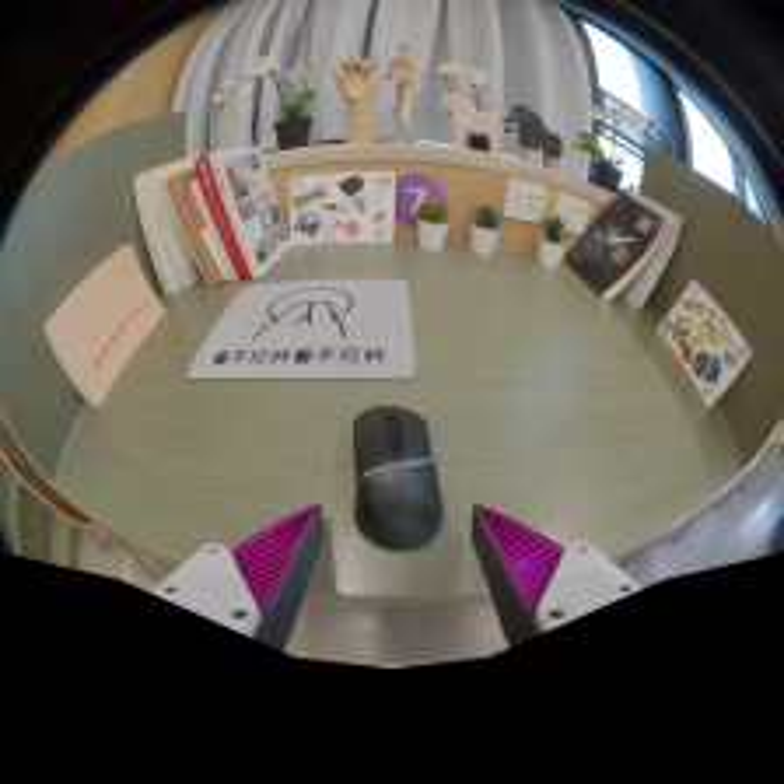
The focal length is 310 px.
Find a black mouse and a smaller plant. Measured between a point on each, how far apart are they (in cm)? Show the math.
Black mouse: pixel (397, 505), depth ≈ 17.7 cm
Smaller plant: pixel (484, 215), depth ≈ 48.8 cm
Gap across the image ≈ 43.4 cm
Depth gap = 48.8 − 17.7 = 31.1 cm
Total distance = √(gap across the image² + depth gap²) = √(43.4² + 31.1²) = 53.4 cm
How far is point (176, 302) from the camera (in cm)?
41.0
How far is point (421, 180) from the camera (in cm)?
47.2
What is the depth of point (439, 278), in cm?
44.6
